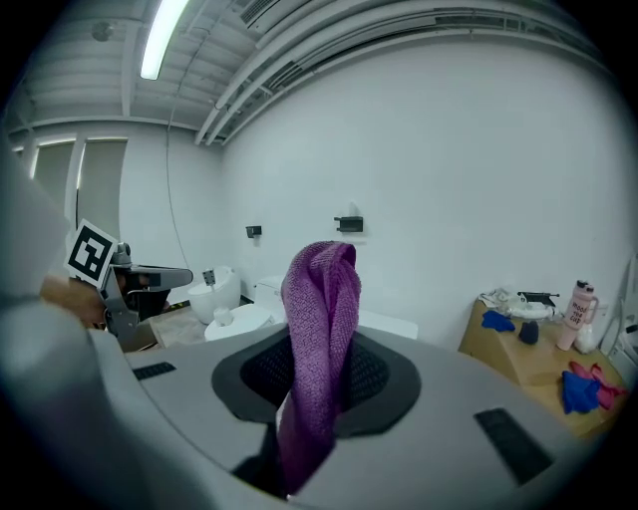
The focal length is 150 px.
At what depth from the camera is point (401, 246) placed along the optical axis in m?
0.762

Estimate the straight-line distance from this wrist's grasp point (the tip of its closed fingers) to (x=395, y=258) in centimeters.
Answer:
81.1

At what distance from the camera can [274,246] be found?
1395mm

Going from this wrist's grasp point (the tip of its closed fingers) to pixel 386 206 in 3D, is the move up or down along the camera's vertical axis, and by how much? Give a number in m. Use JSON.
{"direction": "up", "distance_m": 0.303}

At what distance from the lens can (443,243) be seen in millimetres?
631

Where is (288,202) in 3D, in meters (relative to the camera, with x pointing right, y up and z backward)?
(-0.246, 0.407, -1.209)

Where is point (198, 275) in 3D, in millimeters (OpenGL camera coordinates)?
(-1749, -351, -1863)

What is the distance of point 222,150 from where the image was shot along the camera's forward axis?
194.0cm

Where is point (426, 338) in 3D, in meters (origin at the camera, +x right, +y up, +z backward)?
(0.644, -0.518, -0.714)

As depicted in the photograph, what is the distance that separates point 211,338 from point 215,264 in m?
1.725

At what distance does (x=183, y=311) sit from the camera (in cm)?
158.7

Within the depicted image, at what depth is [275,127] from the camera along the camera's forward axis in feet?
3.926

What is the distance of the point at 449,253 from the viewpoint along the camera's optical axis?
61.8 centimetres

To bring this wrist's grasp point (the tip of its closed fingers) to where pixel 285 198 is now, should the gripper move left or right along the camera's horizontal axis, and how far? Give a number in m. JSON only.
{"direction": "left", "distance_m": 0.269}

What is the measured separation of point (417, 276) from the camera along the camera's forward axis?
0.728 m

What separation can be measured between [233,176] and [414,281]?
7.465ft

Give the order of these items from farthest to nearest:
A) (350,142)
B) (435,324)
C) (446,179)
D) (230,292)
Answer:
(230,292) > (350,142) > (435,324) > (446,179)

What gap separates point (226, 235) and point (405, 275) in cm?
230.8

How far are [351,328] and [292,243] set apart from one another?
3.906 ft

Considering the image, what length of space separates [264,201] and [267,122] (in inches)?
34.99

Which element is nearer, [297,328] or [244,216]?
[297,328]

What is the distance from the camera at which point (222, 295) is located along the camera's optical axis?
1.467 meters

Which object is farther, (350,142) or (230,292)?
(230,292)

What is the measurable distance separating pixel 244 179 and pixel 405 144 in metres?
1.665

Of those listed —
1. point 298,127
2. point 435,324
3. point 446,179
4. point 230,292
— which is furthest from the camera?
point 230,292

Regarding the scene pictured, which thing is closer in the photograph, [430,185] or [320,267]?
[320,267]

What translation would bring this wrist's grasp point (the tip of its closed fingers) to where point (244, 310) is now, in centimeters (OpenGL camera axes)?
(-51.9, -36.9, -87.3)
